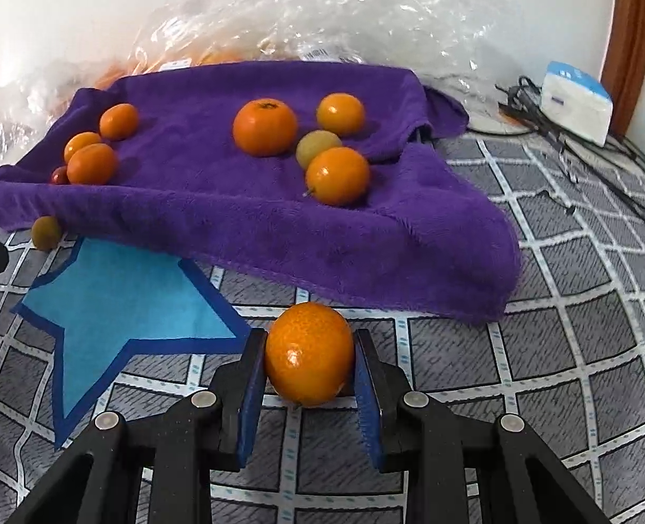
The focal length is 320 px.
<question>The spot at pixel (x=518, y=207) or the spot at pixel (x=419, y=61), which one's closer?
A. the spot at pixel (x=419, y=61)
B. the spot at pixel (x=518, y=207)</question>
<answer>B. the spot at pixel (x=518, y=207)</answer>
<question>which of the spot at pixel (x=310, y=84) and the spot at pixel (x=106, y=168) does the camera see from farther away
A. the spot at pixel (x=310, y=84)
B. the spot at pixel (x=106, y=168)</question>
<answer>A. the spot at pixel (x=310, y=84)</answer>
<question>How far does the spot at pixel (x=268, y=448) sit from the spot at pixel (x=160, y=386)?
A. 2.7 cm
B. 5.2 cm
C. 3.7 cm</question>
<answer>B. 5.2 cm</answer>
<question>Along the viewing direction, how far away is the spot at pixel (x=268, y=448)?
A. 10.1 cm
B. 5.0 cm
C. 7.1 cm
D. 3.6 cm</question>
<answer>A. 10.1 cm</answer>
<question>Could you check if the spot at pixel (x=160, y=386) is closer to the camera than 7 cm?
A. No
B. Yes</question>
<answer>A. No</answer>
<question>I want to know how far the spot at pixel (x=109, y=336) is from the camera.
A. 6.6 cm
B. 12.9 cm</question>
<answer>B. 12.9 cm</answer>
